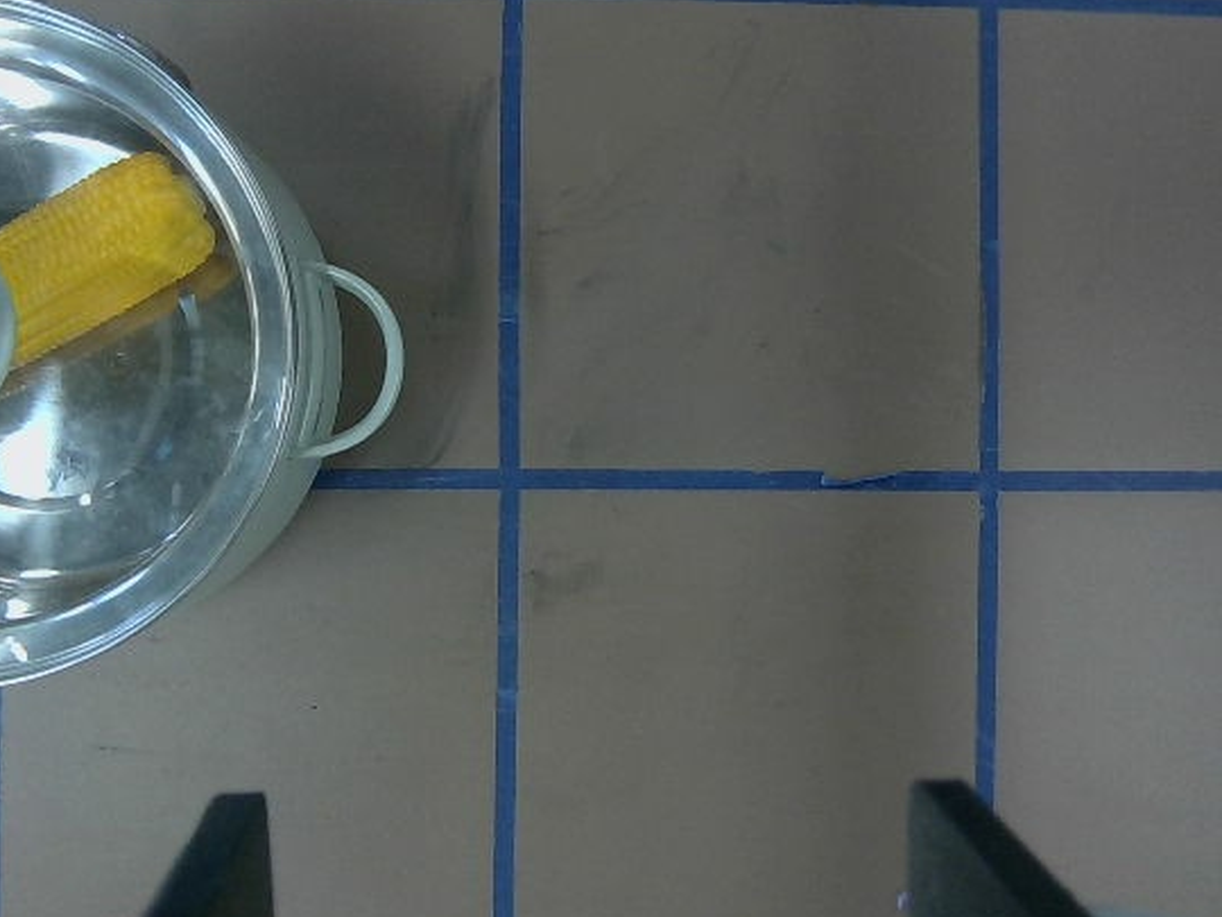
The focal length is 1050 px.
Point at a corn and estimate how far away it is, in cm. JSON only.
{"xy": [98, 250], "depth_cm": 40.4}
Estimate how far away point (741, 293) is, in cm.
50.9
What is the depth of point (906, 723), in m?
0.51
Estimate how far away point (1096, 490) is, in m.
0.52
